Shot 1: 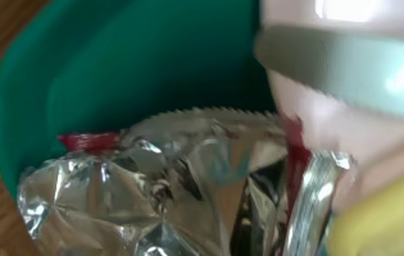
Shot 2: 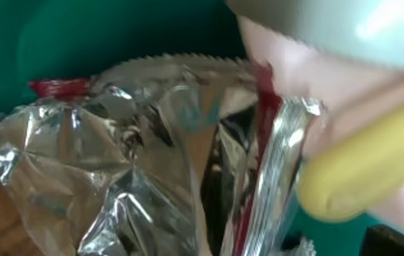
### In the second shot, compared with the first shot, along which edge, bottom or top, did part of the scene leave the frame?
top

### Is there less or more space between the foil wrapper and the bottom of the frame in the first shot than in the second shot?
less

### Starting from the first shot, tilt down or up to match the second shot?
down

